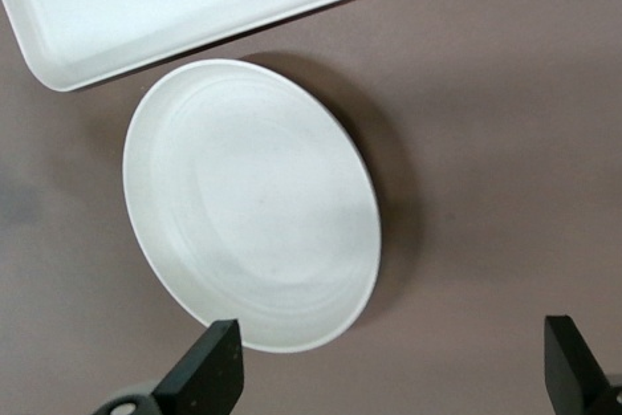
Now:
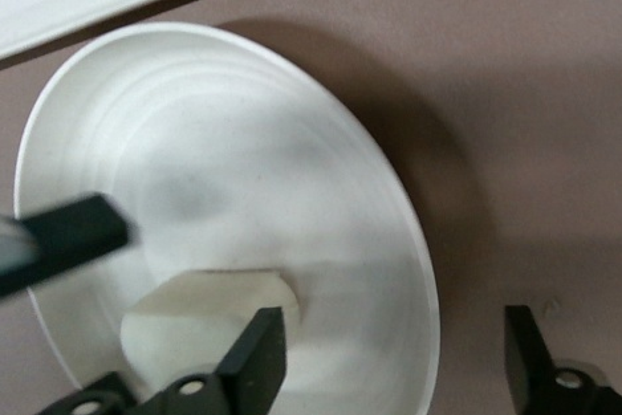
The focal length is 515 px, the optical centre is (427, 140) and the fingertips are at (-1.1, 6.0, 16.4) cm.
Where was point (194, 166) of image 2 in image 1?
[233, 144]
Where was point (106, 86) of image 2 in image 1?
[178, 95]
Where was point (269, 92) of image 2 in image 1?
[279, 96]
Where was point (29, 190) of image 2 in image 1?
[132, 165]
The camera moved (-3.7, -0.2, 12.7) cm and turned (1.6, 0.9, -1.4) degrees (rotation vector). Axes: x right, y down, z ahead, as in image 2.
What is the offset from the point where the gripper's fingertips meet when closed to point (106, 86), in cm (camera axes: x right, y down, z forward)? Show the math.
Same point in image 1: (178, 95)
Lens distortion: small
Without the rotation = (178, 95) rotated by (-1.6, -0.9, 1.4) degrees = (170, 103)
Disparity in x = 170 - 106 = 64 px
Pixels from centre = 170 - 427 = -257 px
Depth = (focal length * move right - pixels from centre * move ahead) / disparity = (515 * (-3.7) - (-257) * 12.7) / 64 = (-1905.5 - (-3263.9)) / 64 = 1358.4 / 64 = 21.2 cm
Right of the camera = (x - centre x) * depth / focal length = (106 - 427) * 21.2 / 515 = -13.2 cm
Down from the camera = (y - centre y) * depth / focal length = (86 - 140) * 21.2 / 515 = -2.2 cm
Offset = (right, down, depth) - fingertips = (-13.2, -2.2, 21.2) - (-1.1, 6.0, 16.4) = (-12.1, -8.2, 4.8) cm
Between the fingers? no
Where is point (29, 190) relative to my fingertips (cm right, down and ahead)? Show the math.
Same point in image 1: (132, 165)
Lens distortion: small
Without the rotation = (132, 165) rotated by (-1.6, -0.9, 1.4) degrees = (120, 172)
Disparity in x = 120 - 29 = 91 px
Pixels from centre = 120 - 427 = -307 px
Depth = (focal length * move right - pixels from centre * move ahead) / disparity = (515 * (-3.7) - (-307) * 12.7) / 91 = (-1905.5 - (-3898.9)) / 91 = 1993.4 / 91 = 21.9 cm
Right of the camera ~ -17.2 cm
Down from the camera ~ 2.2 cm
Offset = (right, down, depth) - fingertips = (-17.2, 2.2, 21.9) - (-1.1, 6.0, 16.4) = (-16.1, -3.8, 5.5) cm
Between the fingers? no
